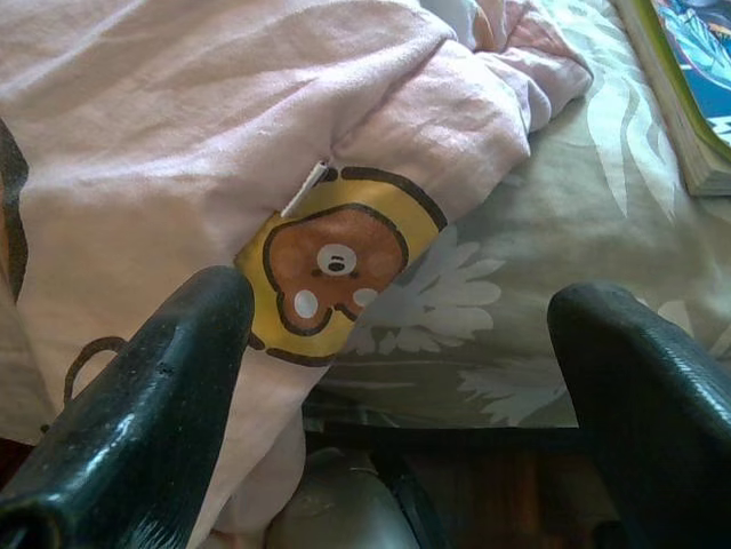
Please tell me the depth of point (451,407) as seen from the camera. Point (451,407) sits about 11.8 inches away.
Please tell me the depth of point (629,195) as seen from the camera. Point (629,195) sits about 8.4 inches away.
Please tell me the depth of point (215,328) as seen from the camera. Point (215,328) sits about 3.1 inches away.
